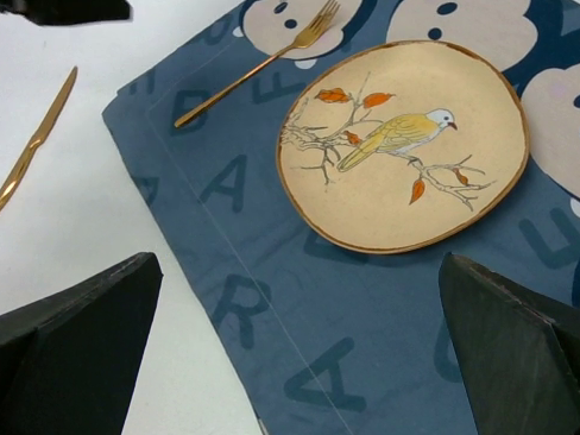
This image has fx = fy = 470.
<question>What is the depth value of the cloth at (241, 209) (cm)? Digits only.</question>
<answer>42.5</answer>
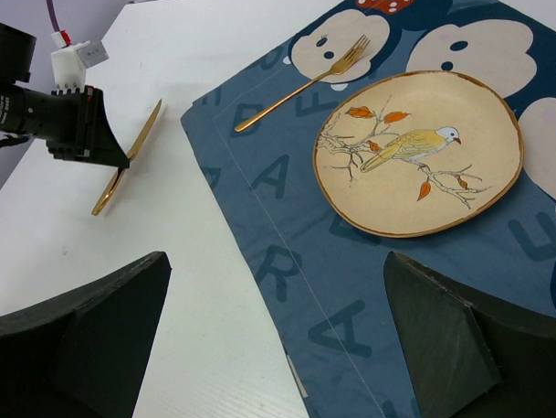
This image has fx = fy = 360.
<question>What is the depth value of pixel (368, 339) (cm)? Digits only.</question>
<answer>32.3</answer>
